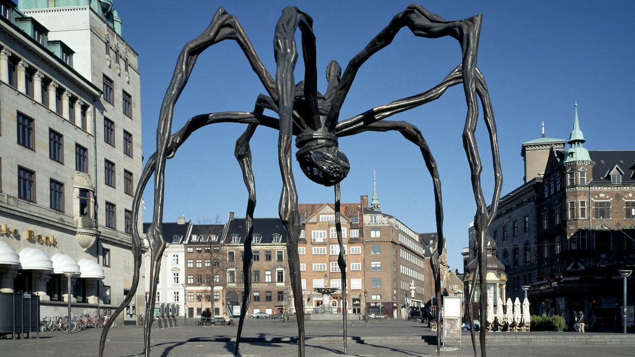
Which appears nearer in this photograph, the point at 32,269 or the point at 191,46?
the point at 191,46

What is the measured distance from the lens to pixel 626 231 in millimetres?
68125

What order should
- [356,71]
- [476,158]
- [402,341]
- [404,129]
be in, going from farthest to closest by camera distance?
[402,341] → [404,129] → [356,71] → [476,158]

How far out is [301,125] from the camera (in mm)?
8898

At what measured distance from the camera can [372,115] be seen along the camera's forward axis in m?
9.91

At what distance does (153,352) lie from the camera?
15.3 meters

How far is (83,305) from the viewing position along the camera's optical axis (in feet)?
153

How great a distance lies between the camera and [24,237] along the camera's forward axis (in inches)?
1517

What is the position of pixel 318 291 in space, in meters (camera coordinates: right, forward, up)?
(0.08, 72.94, -12.07)

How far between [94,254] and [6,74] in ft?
50.8

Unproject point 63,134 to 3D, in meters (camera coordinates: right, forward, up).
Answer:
(-16.68, 45.03, 2.92)

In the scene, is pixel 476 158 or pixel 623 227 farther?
pixel 623 227

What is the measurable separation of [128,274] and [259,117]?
4805cm

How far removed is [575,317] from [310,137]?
42543 millimetres

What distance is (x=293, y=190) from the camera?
6.38m

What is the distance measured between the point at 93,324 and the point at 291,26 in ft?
134

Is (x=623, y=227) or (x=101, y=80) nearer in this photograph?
(x=101, y=80)

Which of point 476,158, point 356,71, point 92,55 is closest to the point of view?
point 476,158

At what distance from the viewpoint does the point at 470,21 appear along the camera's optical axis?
310 inches

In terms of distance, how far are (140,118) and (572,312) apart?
45.5m

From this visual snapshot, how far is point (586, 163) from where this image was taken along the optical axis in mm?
69188

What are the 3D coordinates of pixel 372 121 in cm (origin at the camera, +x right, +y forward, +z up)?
(81, 1005, 83)

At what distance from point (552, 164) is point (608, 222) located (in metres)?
9.68
